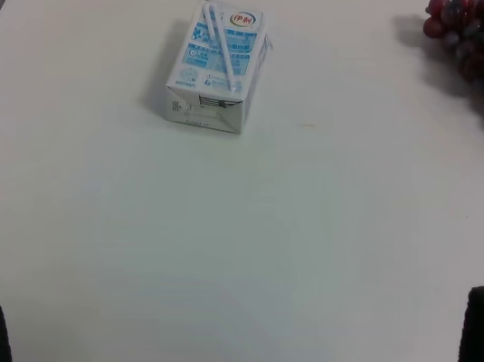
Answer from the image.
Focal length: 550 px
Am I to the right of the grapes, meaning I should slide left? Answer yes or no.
No.
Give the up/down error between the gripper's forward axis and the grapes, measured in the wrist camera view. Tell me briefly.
Offset is 1.4 centimetres up.
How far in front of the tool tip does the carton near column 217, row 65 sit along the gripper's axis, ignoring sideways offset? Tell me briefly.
Close to 34.4 centimetres.
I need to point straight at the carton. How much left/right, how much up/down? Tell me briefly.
0.1 centimetres left and 0.2 centimetres up, then it's aligned.
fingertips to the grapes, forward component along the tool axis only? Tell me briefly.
36.5 centimetres ahead.
